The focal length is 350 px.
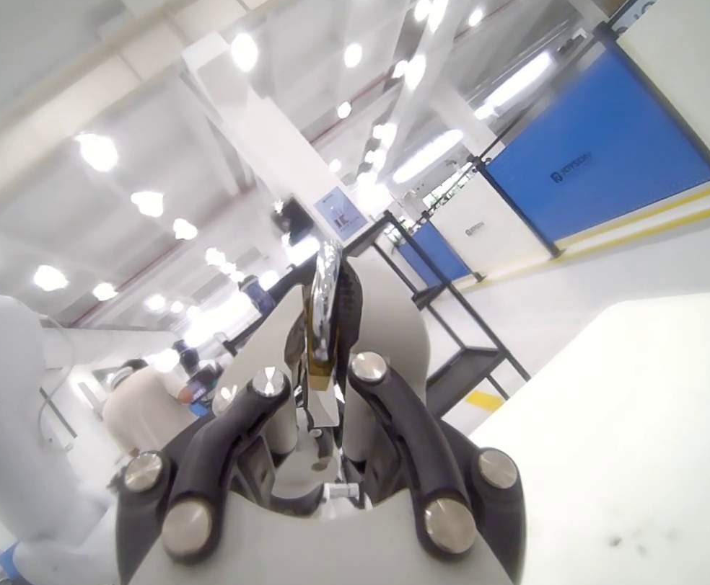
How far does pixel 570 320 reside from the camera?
7.061 feet

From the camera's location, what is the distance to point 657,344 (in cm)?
48.5

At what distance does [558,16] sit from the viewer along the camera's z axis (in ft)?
20.50

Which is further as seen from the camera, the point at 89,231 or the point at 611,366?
the point at 89,231

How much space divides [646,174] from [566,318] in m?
1.00

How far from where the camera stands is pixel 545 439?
1.624 ft

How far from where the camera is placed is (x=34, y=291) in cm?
451.1

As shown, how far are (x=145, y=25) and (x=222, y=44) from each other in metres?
0.80

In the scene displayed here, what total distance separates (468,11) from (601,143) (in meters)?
4.89

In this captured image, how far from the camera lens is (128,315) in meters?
6.45

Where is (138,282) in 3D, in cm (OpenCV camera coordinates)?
(-394.2, -18.1, 595.5)

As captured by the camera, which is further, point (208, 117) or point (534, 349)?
point (208, 117)

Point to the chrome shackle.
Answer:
(325, 277)

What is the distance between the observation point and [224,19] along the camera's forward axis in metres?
3.29

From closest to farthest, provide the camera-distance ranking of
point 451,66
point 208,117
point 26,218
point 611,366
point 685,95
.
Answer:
1. point 611,366
2. point 685,95
3. point 26,218
4. point 208,117
5. point 451,66

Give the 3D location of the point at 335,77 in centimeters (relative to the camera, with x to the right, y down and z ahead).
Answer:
(-31.1, -336.1, 532.1)

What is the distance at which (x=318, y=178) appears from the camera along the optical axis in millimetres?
4175

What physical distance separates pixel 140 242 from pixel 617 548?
6.39 m
